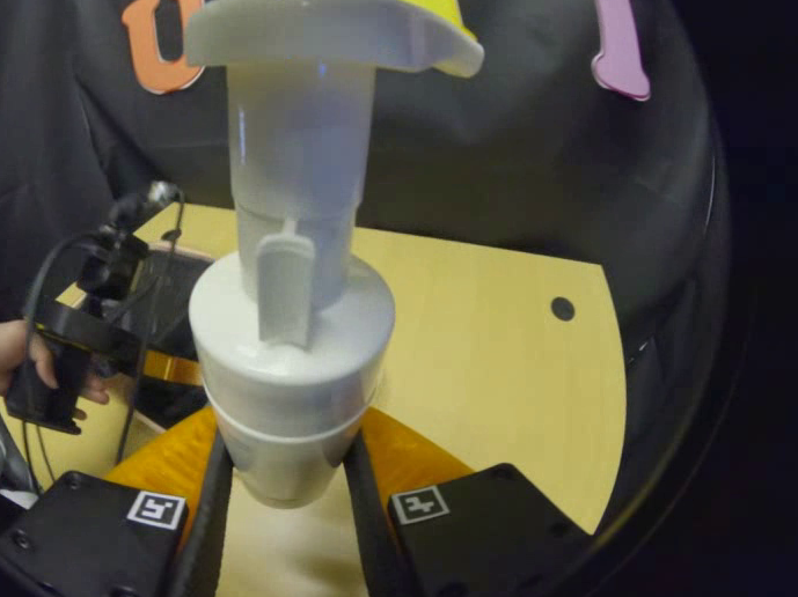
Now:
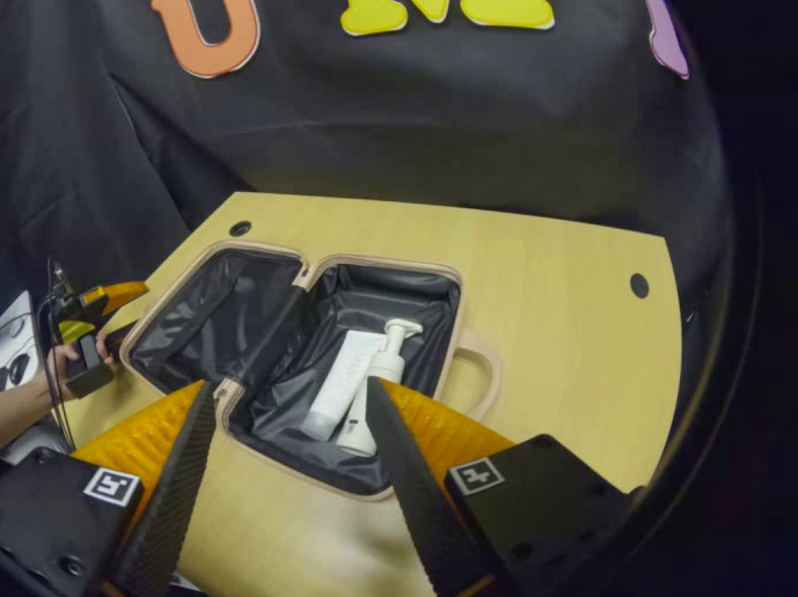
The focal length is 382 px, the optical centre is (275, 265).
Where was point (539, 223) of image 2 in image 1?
[442, 245]
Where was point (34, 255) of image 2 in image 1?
out of view
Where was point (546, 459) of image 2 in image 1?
on the gripper
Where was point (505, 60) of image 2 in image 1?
[423, 92]
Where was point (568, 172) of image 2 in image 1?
[478, 199]
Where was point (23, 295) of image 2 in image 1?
out of view
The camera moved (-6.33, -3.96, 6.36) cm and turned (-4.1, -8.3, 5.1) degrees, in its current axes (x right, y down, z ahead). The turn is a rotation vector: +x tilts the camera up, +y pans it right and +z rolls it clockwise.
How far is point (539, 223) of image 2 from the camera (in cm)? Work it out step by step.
Match in image 1: (442, 245)
Lens distortion: too large to triangulate
Depth ≈ 56.1 cm
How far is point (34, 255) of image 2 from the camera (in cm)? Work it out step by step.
Match in image 1: out of view, so can't triangulate
Depth ≈ 105.1 cm
